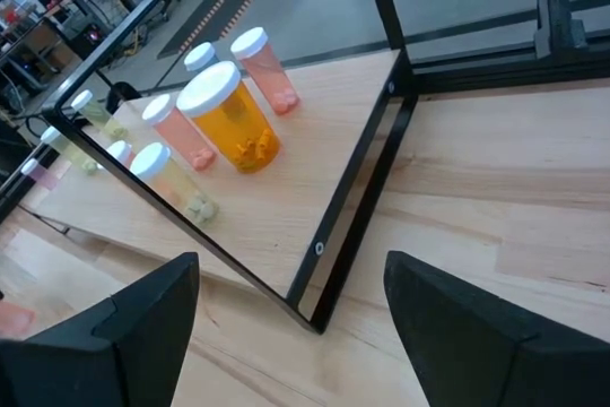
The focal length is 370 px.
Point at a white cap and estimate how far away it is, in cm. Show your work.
Location: (211, 86)
Endpoints: (179, 108), (238, 70)
Span in pixels = sqrt((238 - 179)**2 + (108 - 70)**2) = 70 px
Physical span ~ 4.3 cm
Depth = focal length * physical span / span in pixels = 370 * 4.3 / 70 = 22.7 cm
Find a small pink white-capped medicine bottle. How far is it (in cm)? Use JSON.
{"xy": [33, 170], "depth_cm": 49.9}
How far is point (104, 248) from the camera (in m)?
0.386
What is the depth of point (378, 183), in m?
0.260
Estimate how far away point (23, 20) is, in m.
2.429
